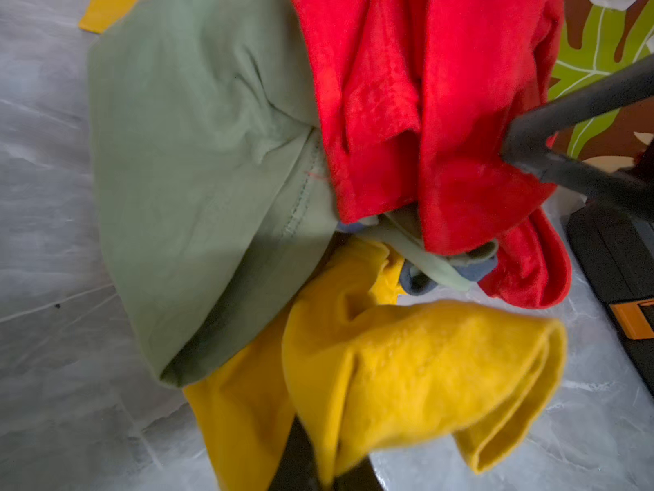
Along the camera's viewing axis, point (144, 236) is 113 mm out.
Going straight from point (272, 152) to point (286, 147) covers 6 mm.
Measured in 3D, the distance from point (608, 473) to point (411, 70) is 363 mm.
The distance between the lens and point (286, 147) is 115 mm.
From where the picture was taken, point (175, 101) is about 113 mm away.
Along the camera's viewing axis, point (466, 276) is 139 mm out.
